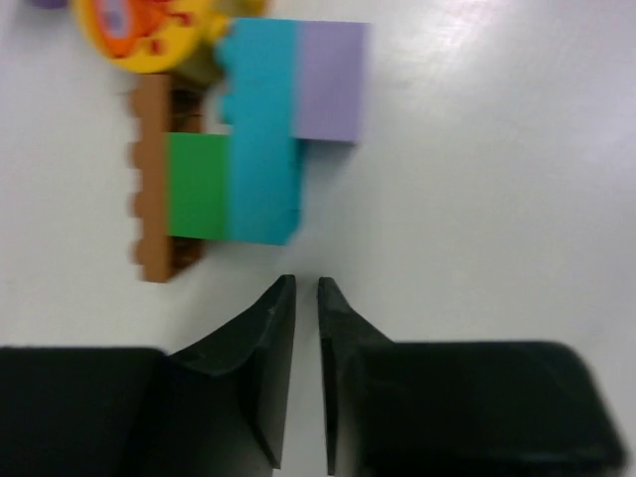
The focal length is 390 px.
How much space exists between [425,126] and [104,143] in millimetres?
121

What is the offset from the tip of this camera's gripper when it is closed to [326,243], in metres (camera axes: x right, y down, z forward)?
(0.008, -0.016, 0.000)

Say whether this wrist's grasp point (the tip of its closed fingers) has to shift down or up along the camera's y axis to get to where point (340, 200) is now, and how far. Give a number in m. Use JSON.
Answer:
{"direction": "up", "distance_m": 0.033}

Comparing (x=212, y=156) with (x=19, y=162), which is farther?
(x=19, y=162)

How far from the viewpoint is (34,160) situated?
0.498 feet

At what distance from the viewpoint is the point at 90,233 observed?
15.7 cm

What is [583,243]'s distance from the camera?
0.141m

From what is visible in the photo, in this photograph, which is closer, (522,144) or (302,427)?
(522,144)

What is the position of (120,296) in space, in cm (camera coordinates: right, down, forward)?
(-8.4, 2.2, 16.3)

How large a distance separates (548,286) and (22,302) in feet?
0.714

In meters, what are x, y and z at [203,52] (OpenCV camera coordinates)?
(-0.035, -0.057, 0.114)

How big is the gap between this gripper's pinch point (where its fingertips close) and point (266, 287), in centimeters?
1.7

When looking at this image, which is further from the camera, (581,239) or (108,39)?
(581,239)

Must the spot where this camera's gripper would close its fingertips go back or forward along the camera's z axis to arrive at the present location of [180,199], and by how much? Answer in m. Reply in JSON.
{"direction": "back", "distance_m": 0.032}

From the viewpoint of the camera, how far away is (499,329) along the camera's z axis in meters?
0.152

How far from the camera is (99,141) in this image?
0.485 feet

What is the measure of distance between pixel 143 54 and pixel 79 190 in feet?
0.236

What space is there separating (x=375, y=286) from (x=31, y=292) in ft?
0.482

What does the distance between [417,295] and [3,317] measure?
18.0cm

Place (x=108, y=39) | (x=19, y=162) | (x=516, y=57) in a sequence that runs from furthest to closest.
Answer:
1. (x=19, y=162)
2. (x=516, y=57)
3. (x=108, y=39)

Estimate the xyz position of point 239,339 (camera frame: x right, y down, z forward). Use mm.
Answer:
(-18, 21, 87)

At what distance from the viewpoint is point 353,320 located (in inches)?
3.90

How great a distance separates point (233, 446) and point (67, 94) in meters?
0.146

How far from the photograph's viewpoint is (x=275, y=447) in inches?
3.88

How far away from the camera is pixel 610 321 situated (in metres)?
0.147

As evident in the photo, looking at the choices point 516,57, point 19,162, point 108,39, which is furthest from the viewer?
point 19,162

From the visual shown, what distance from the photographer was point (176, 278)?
0.159m
